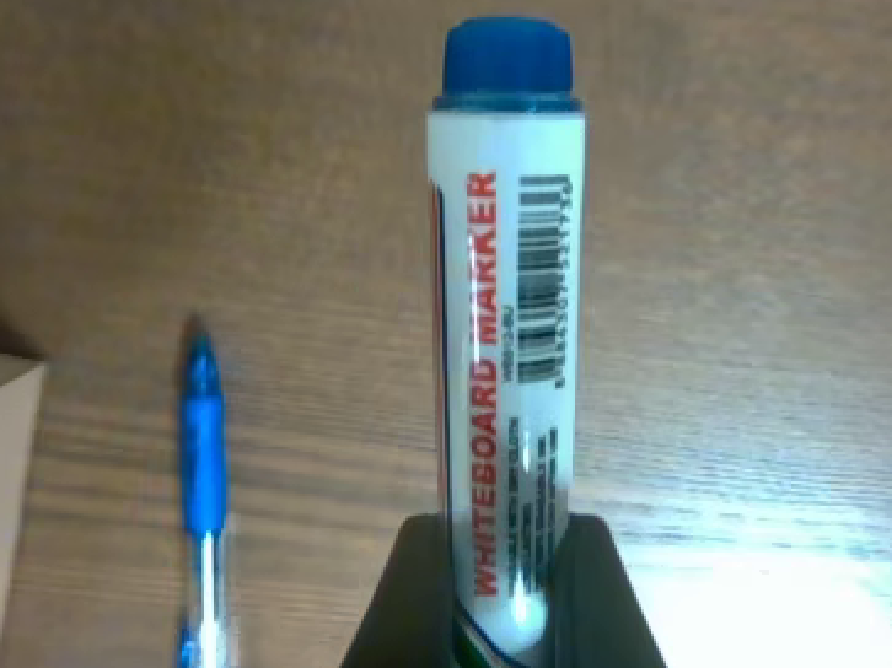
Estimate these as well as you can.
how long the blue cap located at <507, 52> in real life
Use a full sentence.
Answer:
At full length, the blue cap located at <507, 52> measures close to 0.012 m.
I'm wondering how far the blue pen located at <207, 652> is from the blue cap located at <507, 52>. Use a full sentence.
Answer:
The estimated distance from the blue pen located at <207, 652> to the blue cap located at <507, 52> is 0.232 m.
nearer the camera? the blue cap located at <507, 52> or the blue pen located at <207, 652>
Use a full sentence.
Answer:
Checking the blue cap located at <507, 52> against the blue pen located at <207, 652>, the one with less depth is the blue cap.
